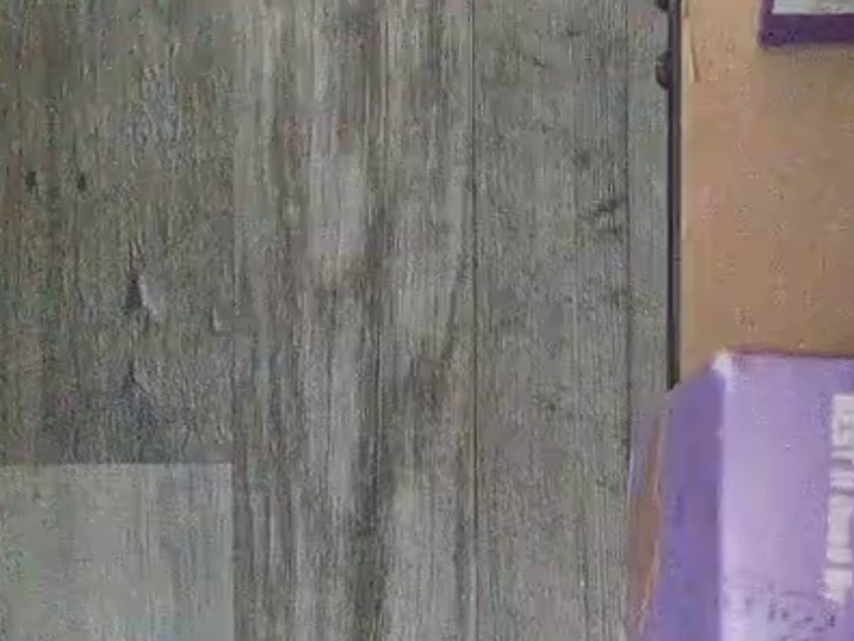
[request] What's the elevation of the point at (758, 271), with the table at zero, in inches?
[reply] 0.0 inches.
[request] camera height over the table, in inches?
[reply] 12.8 inches.
